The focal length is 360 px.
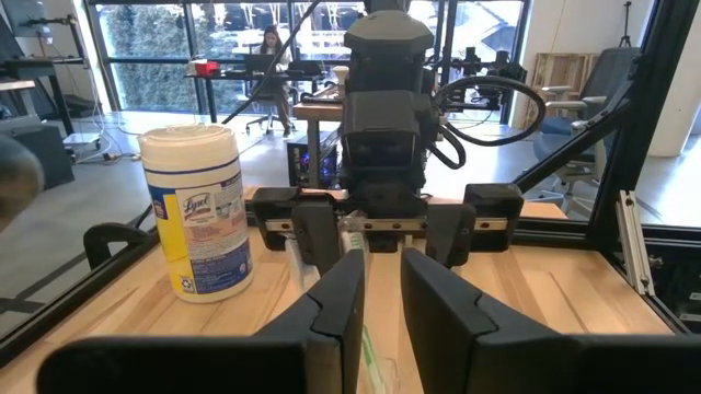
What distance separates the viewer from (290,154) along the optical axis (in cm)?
253.5

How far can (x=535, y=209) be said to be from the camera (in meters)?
0.705

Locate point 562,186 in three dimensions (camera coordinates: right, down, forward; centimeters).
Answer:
(173.8, -11.5, 292.1)

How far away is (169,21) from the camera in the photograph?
4.497 meters

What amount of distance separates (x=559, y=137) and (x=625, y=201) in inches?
89.73

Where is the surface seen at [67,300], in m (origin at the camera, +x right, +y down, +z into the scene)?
(-0.361, 0.127, 0.444)

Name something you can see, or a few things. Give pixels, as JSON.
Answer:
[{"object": "thin clear-green strip", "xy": [367, 350]}]

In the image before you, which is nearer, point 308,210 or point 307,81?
point 308,210

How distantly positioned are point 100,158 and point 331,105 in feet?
10.003

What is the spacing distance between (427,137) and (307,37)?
4554 millimetres

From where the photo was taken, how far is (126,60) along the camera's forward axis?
15.502ft

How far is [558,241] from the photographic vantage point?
590 mm

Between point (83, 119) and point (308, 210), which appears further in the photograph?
point (83, 119)

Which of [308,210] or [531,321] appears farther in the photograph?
[308,210]

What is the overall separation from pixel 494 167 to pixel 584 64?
2024mm

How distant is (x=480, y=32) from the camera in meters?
4.277

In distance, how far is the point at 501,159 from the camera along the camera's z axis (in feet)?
11.839

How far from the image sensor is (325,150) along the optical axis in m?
2.327
